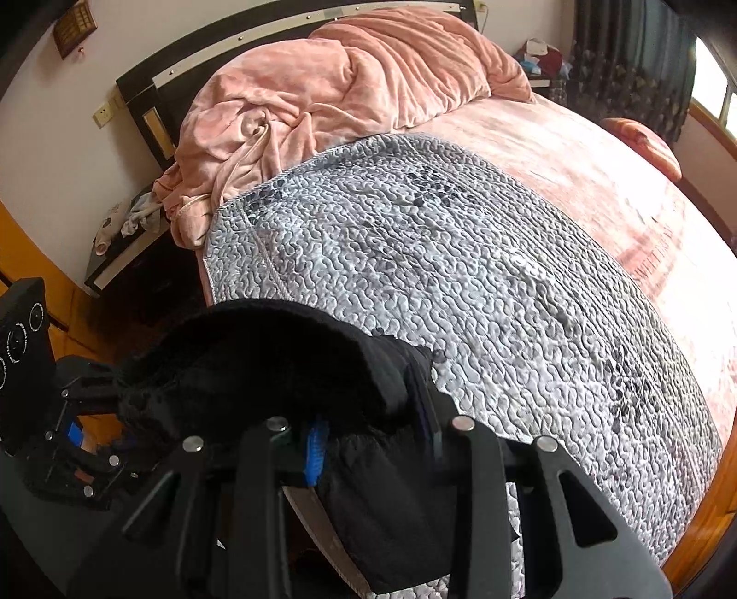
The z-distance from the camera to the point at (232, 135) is 54 centimetres.
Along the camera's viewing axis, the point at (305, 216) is 62 centimetres out.
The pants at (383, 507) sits 29 centimetres from the camera.
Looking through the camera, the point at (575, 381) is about 36 centimetres away.
